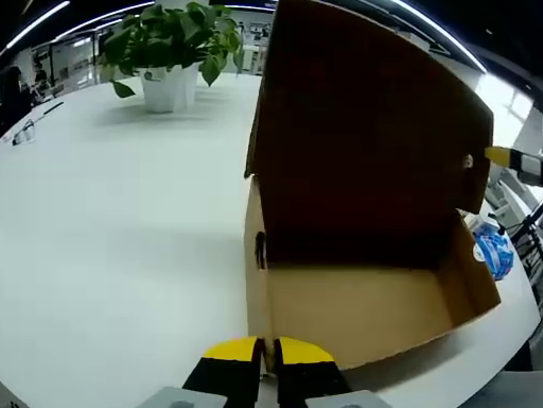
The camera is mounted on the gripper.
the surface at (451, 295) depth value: 8.4 inches.
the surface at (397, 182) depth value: 8.5 inches.
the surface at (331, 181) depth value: 7.9 inches.
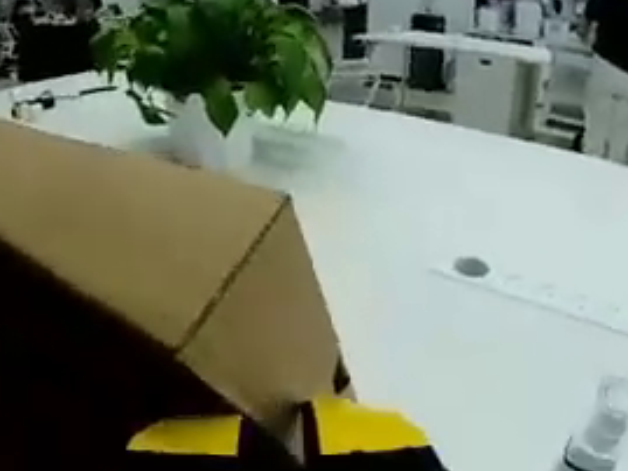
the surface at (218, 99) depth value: 24.4 inches.
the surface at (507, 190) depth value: 28.4 inches.
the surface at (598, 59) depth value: 88.6 inches.
